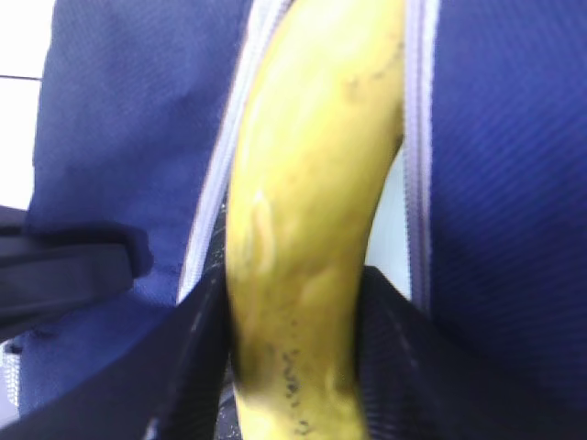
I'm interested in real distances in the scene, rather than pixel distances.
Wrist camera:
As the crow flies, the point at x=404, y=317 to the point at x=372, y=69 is 2 inches.
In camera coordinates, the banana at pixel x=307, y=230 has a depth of 3 inches.
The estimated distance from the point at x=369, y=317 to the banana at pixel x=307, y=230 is 1 inch.
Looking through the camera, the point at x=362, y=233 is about 4 inches away.
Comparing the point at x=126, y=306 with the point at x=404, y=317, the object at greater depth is the point at x=126, y=306.
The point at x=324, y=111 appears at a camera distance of 3 inches.
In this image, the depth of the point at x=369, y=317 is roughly 4 inches.
